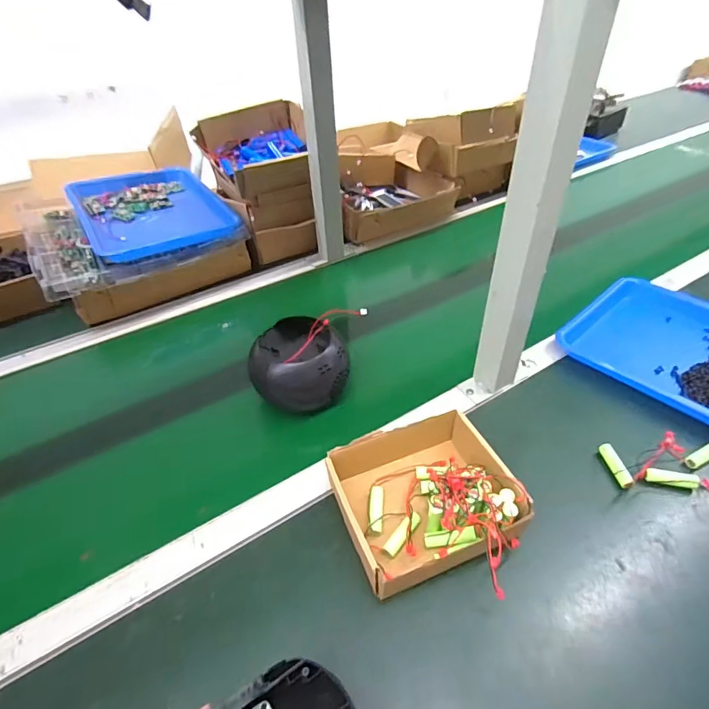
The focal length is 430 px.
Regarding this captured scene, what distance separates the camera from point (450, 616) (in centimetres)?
38.3

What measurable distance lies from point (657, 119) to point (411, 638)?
2524 mm

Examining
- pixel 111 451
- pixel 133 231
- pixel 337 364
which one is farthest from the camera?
pixel 133 231

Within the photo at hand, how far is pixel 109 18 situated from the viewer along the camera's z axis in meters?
1.751

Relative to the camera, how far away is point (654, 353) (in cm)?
63.9

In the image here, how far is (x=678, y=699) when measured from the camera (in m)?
0.334

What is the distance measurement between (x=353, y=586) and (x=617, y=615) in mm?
234

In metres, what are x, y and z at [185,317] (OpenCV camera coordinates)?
(-0.323, -0.071, 0.823)

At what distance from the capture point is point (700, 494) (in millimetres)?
467

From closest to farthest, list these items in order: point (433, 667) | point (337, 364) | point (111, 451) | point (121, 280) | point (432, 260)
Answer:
point (433, 667)
point (337, 364)
point (111, 451)
point (121, 280)
point (432, 260)

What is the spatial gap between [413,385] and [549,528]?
64.6cm

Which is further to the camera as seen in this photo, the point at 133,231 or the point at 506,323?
the point at 133,231

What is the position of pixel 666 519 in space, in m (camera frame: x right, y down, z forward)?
(0.324, 0.172, 0.447)

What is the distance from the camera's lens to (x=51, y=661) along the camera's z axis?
375 millimetres

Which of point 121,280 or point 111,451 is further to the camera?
point 121,280

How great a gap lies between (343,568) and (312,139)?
0.661m

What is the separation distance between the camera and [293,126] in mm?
924

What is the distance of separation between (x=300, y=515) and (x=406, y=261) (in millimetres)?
736

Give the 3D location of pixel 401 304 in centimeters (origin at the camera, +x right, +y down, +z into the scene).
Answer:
(11.7, -12.4, 106.3)

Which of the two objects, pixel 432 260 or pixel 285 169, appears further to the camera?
pixel 432 260

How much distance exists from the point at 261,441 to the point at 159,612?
1.534ft

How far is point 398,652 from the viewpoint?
36.9 cm

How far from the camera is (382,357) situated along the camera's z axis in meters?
1.053
